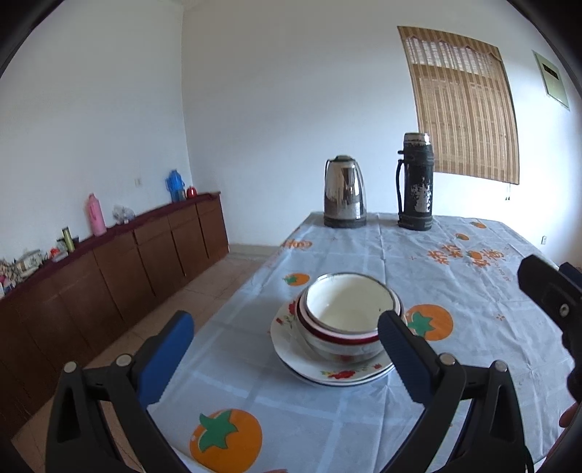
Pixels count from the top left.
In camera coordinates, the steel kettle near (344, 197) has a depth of 0.72 m.
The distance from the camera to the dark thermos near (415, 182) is 0.61 m.
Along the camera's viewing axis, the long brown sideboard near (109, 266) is 1.32 m out.
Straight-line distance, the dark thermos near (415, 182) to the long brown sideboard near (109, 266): 1.93 m.
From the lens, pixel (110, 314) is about 1.31 m away.
